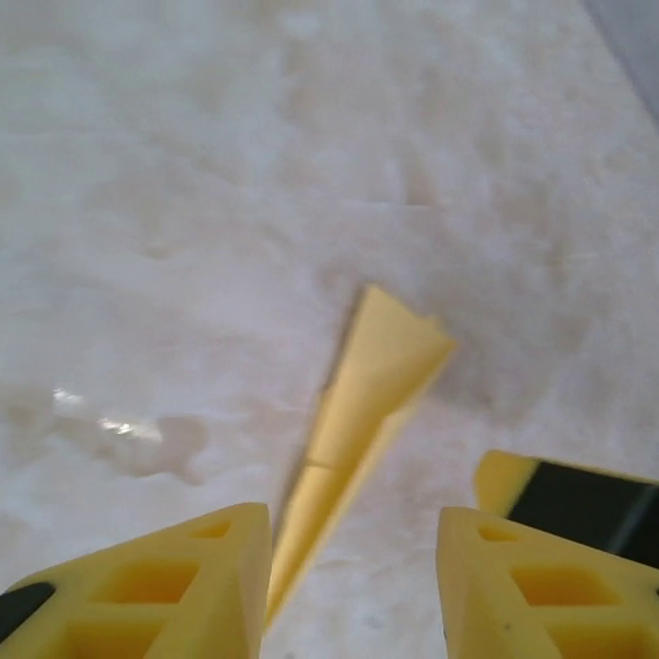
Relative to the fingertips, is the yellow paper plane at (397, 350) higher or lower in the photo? Higher.
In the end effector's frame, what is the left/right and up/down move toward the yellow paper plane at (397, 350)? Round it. Right by 2 cm and down by 7 cm.
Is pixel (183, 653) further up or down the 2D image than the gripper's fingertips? Down.
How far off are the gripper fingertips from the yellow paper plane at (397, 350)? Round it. 21 cm.
